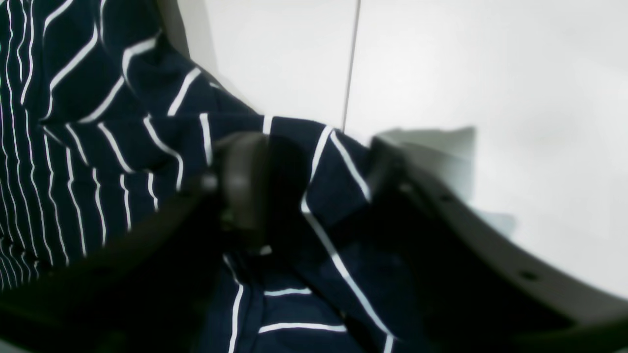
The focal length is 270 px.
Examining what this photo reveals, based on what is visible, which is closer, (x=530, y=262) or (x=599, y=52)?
(x=530, y=262)

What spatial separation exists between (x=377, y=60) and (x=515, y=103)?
0.057 m

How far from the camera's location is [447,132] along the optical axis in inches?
4.51

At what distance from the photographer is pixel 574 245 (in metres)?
0.107

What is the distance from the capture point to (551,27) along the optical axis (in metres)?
0.096

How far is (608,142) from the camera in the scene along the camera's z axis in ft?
0.317

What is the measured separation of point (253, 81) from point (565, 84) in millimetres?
133

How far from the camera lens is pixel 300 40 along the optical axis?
5.09 inches

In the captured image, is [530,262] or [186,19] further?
[186,19]

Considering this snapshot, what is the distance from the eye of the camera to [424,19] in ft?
0.359

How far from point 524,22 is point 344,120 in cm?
7.6

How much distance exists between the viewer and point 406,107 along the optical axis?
0.118 meters

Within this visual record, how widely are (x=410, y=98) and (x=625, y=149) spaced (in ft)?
0.256

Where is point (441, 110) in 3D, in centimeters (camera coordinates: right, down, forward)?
(5.4, -2.8, 11.4)

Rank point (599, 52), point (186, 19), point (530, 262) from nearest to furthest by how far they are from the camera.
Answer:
point (530, 262) < point (599, 52) < point (186, 19)

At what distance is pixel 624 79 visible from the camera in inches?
3.60

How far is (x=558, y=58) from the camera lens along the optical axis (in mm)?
97

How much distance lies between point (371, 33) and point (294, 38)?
3.7 centimetres

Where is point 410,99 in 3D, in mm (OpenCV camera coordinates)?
(42, -34, 117)

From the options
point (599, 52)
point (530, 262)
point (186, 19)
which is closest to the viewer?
point (530, 262)

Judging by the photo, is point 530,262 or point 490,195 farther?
point 490,195

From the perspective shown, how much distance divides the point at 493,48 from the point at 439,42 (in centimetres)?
2.0

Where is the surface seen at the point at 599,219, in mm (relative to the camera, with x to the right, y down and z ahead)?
(111, 17, 103)
